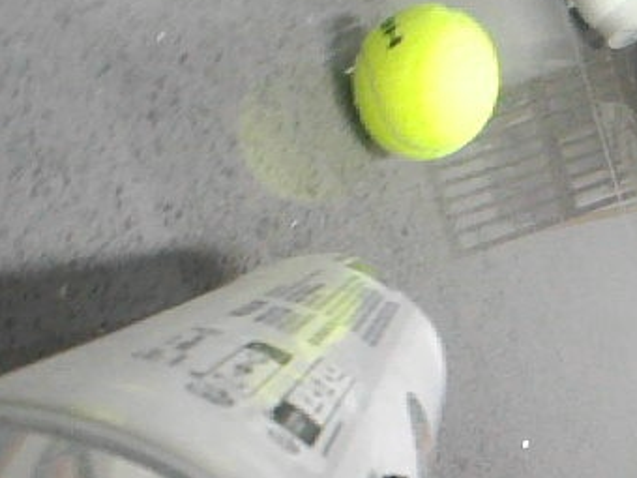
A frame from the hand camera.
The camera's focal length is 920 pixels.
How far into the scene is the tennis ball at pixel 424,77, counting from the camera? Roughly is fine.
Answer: Estimated at 39 cm.
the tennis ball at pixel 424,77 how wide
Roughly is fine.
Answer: Somewhere near 6 cm.
